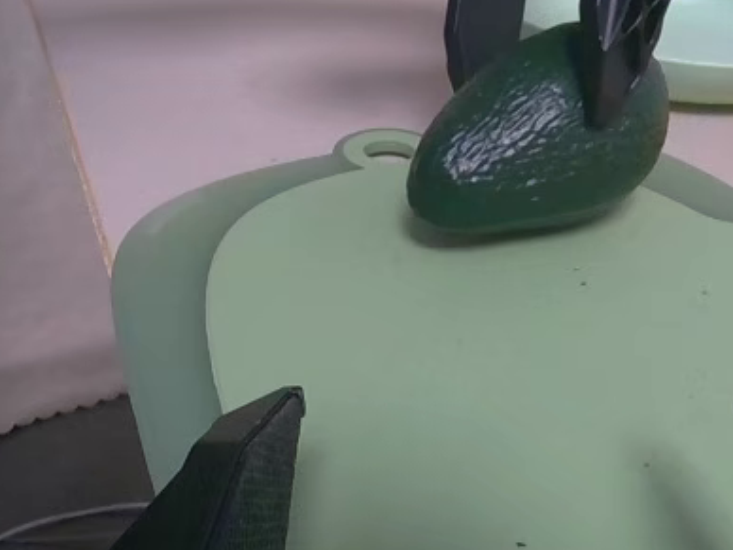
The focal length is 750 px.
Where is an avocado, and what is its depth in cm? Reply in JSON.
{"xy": [511, 159], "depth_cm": 22.3}
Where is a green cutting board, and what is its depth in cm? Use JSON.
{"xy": [528, 533], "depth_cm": 15.3}
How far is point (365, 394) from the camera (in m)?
0.183
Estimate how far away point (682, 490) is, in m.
0.163
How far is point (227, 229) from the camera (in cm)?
23.9
